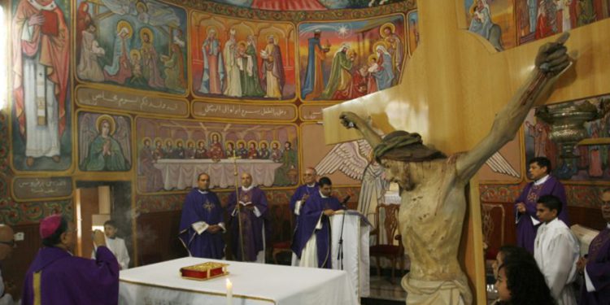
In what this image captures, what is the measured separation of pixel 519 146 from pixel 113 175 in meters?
7.14

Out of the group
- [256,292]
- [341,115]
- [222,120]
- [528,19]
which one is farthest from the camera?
[222,120]

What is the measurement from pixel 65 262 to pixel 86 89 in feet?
15.7

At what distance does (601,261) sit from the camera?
135 inches

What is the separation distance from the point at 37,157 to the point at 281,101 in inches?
206

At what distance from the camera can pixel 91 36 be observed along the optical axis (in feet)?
25.6

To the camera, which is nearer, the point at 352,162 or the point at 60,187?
the point at 60,187

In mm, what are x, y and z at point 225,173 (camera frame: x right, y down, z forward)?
(-1652, 441, 9789)

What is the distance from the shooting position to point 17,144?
259 inches

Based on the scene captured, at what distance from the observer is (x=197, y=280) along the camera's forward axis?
385 centimetres

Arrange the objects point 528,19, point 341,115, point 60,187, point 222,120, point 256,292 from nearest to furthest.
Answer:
1. point 341,115
2. point 256,292
3. point 60,187
4. point 528,19
5. point 222,120

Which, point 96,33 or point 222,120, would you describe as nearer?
point 96,33

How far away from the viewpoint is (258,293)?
339 cm

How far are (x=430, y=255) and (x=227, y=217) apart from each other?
318 inches

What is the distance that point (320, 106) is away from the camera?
35.6 feet

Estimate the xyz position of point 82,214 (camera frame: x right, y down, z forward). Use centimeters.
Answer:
(-353, 98, 746)

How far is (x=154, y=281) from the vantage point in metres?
3.89

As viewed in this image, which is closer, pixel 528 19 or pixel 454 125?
pixel 454 125

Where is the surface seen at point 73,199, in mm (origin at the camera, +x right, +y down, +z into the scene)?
(-3547, 723, 7203)

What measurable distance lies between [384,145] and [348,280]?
8.53ft

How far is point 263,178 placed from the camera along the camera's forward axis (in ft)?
33.9

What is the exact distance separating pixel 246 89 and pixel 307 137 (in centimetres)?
176

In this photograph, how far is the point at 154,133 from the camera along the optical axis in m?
8.66
